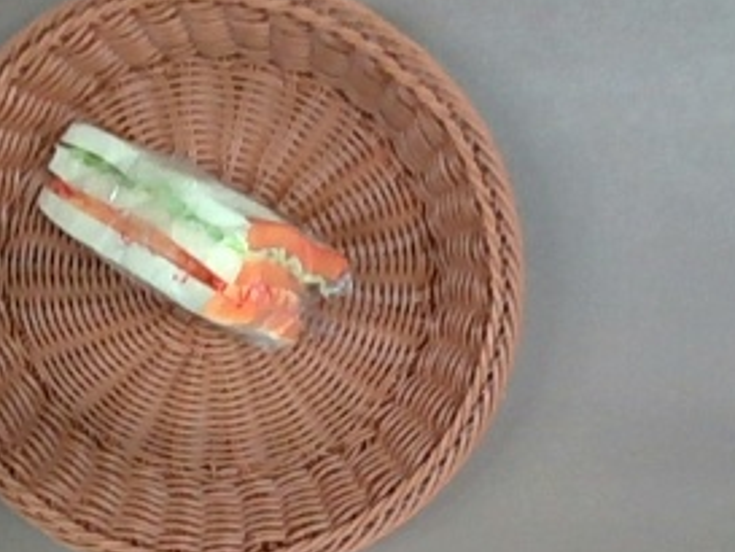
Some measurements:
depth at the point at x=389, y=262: 53.2 centimetres
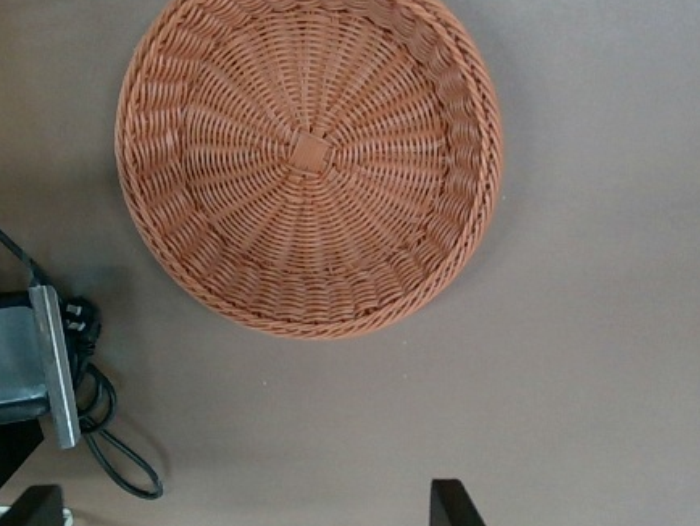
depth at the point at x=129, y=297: 58.1 centimetres
